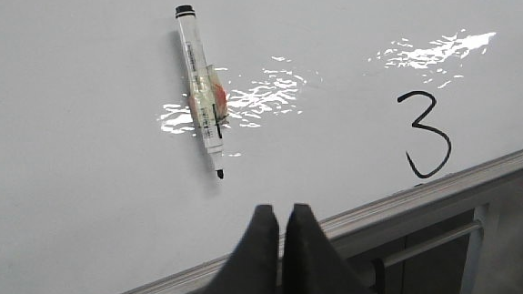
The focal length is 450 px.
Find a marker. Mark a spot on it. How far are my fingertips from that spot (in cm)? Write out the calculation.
Where the fingertips would meet: at (280, 236), depth: about 11.6 cm
Marker: at (206, 108), depth: about 34.3 cm
Ahead = object depth - fingertip depth = 34.3 - 11.6 = 22.7 cm
Right of the fingertips: about -5.8 cm
Down from the fingertips: about -3.3 cm
Total distance = sqrt(ahead^2 + right^2 + down^2) = sqrt(22.7^2 + (-5.8)^2 + (-3.3)^2) = 23.7 cm
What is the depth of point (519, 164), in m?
0.451
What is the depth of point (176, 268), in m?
0.350
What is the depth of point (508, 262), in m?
0.601
